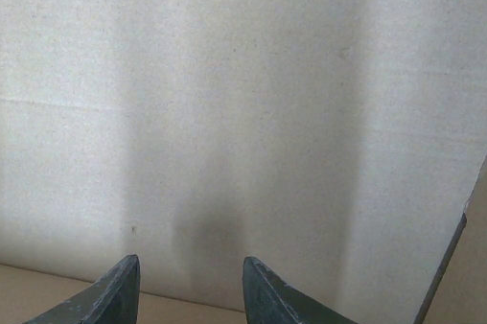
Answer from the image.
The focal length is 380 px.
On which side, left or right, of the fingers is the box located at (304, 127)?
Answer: right
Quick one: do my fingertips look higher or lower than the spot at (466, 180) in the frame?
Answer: lower
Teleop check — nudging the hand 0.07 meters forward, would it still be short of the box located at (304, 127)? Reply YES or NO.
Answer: NO
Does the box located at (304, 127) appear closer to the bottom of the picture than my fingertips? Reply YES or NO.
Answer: NO
